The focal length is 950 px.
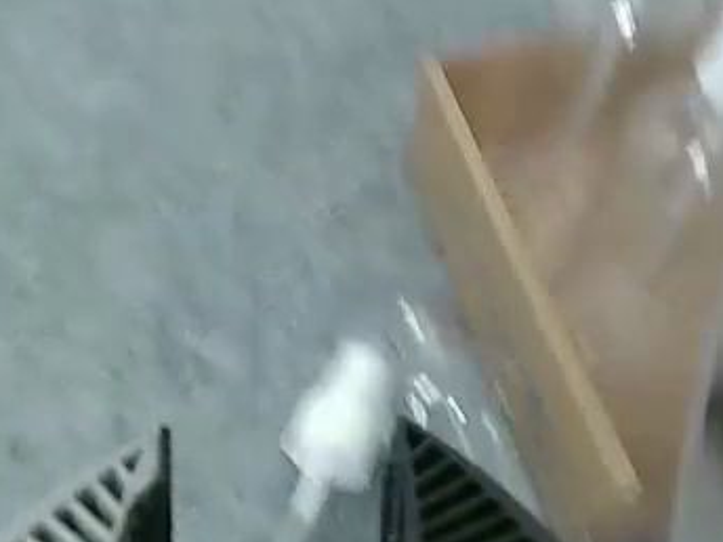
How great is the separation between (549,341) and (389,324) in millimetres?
60

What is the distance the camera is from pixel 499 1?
1.250 ft

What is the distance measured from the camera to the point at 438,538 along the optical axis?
0.103 meters

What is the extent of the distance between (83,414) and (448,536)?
0.622 ft

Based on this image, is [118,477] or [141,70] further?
[141,70]

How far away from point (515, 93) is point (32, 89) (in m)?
0.172

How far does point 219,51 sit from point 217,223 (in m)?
0.081

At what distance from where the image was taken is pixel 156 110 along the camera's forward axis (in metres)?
0.340

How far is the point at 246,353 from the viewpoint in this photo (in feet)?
0.943

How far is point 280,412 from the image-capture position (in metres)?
0.279

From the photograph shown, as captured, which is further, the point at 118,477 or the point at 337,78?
the point at 337,78

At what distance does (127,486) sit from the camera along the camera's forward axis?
0.111 meters

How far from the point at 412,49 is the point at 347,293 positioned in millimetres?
115

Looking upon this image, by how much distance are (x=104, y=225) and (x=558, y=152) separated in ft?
0.507

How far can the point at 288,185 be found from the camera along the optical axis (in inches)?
12.76

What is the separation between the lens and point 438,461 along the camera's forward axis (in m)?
0.120

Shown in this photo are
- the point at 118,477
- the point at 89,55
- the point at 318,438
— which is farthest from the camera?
the point at 89,55

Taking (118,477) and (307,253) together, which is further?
(307,253)

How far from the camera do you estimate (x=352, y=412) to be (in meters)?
0.258

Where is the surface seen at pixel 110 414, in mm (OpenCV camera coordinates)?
(-73, 42, 270)

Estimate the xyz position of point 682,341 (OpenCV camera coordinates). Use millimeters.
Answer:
(96, 21, 295)

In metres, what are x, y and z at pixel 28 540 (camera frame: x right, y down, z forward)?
(-0.036, 0.029, 0.099)

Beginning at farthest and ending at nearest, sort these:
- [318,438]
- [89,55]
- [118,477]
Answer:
[89,55]
[318,438]
[118,477]
